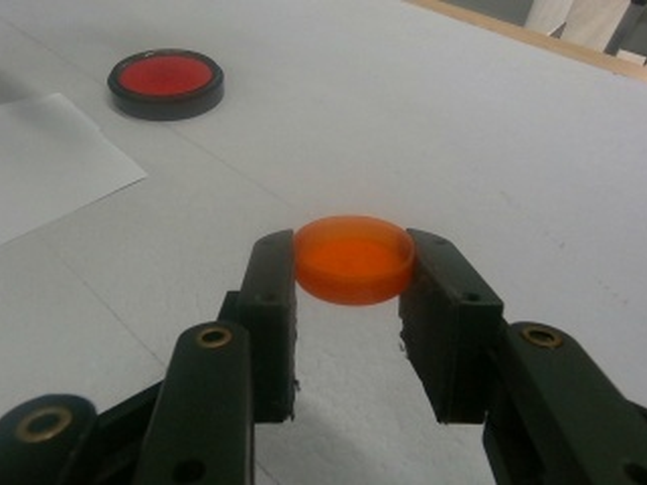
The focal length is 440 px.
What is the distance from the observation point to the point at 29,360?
0.481 ft

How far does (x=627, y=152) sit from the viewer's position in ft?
0.882

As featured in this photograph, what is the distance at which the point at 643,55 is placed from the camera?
131.4 centimetres

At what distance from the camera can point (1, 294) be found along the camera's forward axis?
0.536 ft

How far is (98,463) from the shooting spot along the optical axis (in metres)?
0.058

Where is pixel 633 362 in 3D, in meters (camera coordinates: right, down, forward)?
(0.116, 0.045, 0.167)

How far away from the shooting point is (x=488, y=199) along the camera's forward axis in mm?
227

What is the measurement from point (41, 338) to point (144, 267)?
44mm

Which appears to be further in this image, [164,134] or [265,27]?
[265,27]

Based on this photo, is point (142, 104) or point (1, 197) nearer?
point (1, 197)

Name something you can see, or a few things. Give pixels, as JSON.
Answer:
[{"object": "orange cap", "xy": [352, 255]}]

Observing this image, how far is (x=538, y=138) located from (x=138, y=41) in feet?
0.948

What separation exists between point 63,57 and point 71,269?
0.658ft

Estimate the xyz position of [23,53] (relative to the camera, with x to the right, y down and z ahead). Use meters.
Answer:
(-0.208, -0.131, 0.295)

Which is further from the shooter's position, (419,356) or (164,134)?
(164,134)

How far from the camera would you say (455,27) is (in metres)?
0.387

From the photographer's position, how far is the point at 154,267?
179 millimetres

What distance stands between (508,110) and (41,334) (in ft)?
0.953
